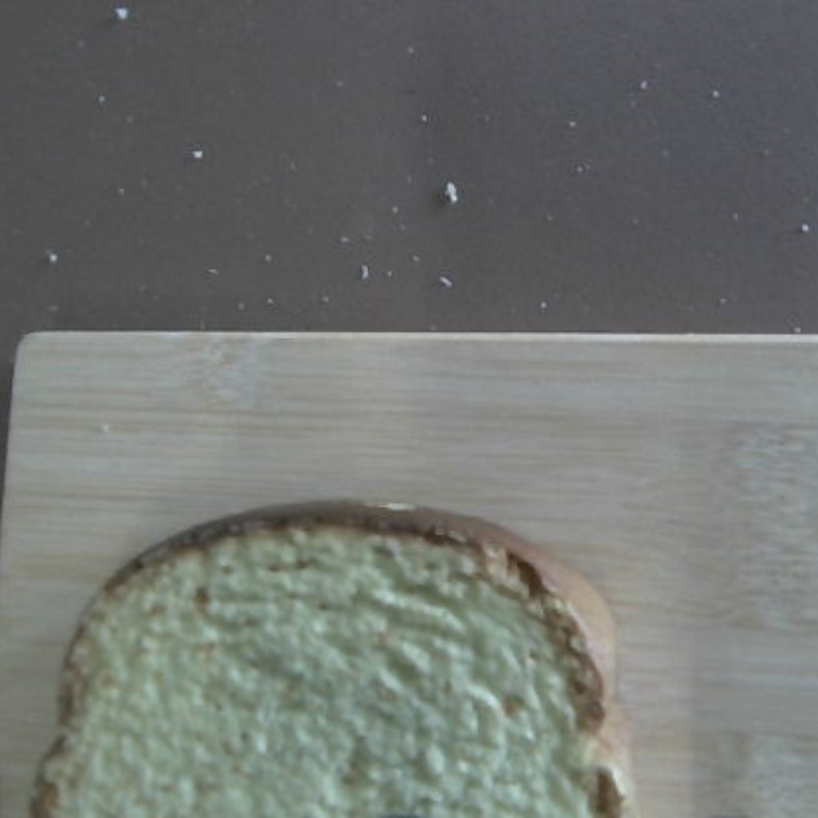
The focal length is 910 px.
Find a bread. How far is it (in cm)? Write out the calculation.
Location: (319, 693)
Endpoints: (61, 675), (616, 675)
Size in the image = 616 - 61 = 555 px
Actual size ≈ 10.3 cm
Distance from the camera = focal length * actual size / size in the image = 910 * 10.3 / 555 = 16.9 cm
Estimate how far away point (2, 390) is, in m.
0.220
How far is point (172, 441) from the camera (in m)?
0.193
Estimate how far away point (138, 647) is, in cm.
16.8
